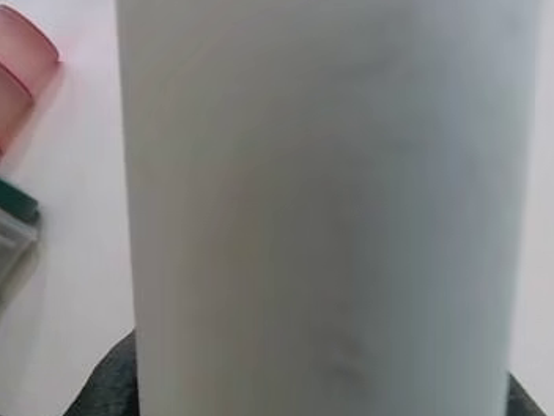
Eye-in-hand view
The range from the camera to the surface at [482, 186] is 2.5 in.
The real-world distance between the surface at [192, 235] and the surface at [482, 186] is approximately 1.1 in.
The surface at [428, 330] lies at roughly 2.4 in from the camera.
